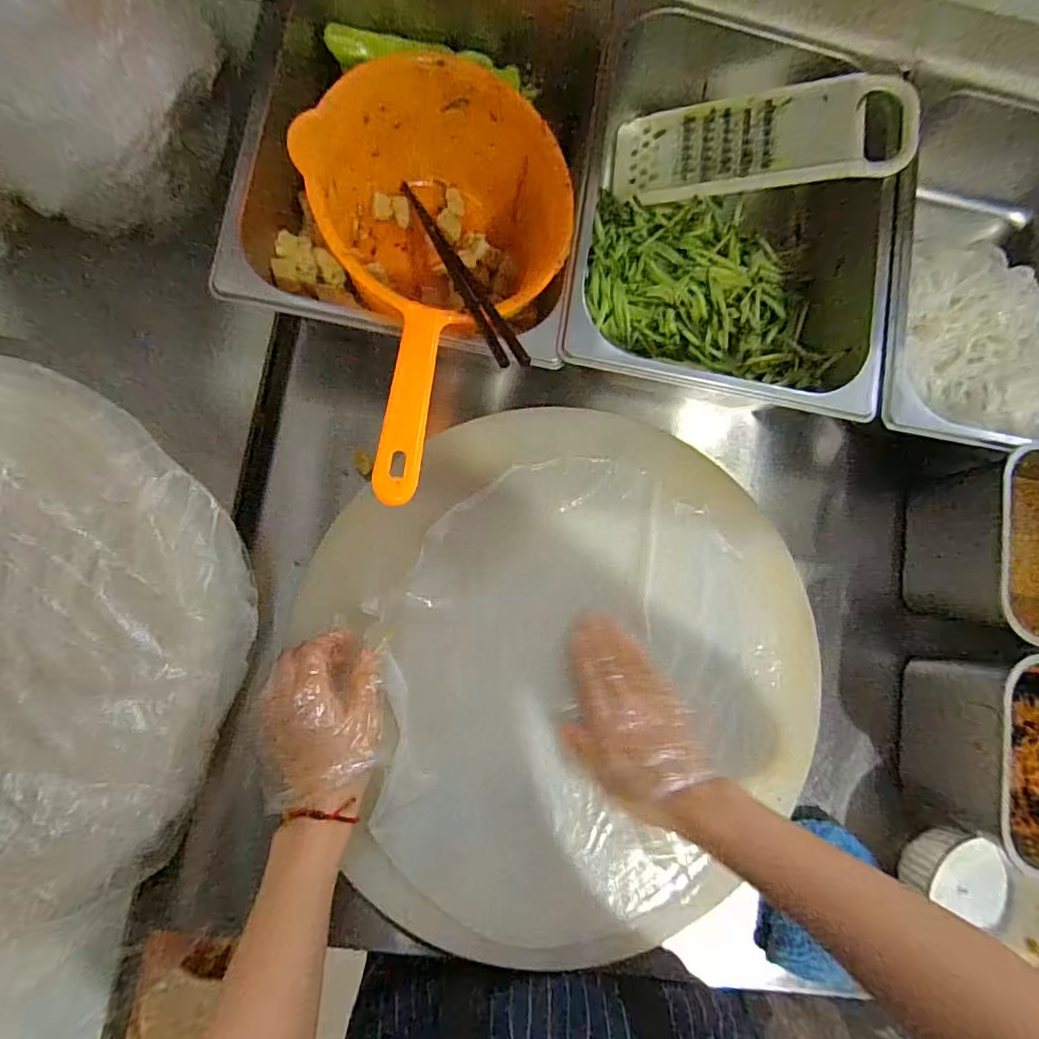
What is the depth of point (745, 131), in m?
0.458
